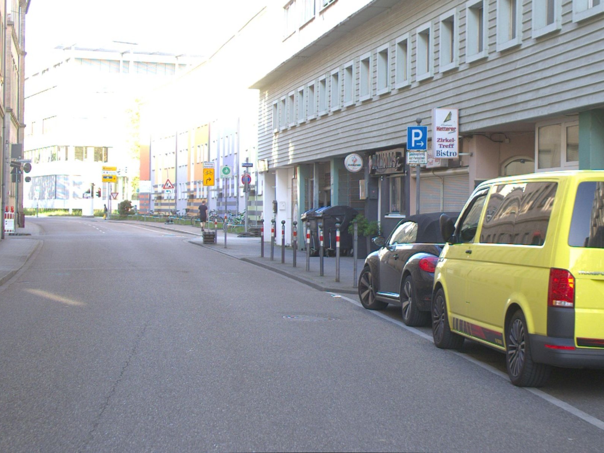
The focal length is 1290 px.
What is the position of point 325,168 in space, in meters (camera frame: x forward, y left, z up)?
(43.13, -0.80, 1.93)

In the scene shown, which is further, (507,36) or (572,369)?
(507,36)

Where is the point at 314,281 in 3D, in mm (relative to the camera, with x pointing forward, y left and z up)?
(25901, -252, -1092)

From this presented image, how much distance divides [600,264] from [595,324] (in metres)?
0.49

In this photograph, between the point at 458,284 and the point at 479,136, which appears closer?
the point at 458,284

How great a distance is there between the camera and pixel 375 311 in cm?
1891

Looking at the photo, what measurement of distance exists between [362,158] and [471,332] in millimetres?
21741

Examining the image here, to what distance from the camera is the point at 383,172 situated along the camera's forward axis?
113 ft

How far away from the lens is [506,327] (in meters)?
11.9

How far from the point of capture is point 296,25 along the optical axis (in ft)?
162

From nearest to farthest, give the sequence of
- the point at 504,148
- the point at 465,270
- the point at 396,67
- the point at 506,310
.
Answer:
the point at 506,310 < the point at 465,270 < the point at 504,148 < the point at 396,67

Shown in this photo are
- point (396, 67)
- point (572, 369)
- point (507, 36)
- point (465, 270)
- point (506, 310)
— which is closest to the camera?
point (572, 369)

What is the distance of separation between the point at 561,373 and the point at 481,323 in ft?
6.16

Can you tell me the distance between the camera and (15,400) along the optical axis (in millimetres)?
10085

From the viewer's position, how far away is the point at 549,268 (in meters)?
10.8

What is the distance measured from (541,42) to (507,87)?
1991mm

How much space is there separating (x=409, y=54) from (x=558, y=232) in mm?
20423

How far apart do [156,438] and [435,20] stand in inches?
841

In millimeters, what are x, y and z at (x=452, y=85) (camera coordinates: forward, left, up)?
(27222, -3167, 2958)

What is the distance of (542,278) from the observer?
10922mm

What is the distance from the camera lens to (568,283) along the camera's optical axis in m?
10.5

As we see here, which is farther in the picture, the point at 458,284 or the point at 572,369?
the point at 458,284

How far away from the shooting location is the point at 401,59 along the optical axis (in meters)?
31.4
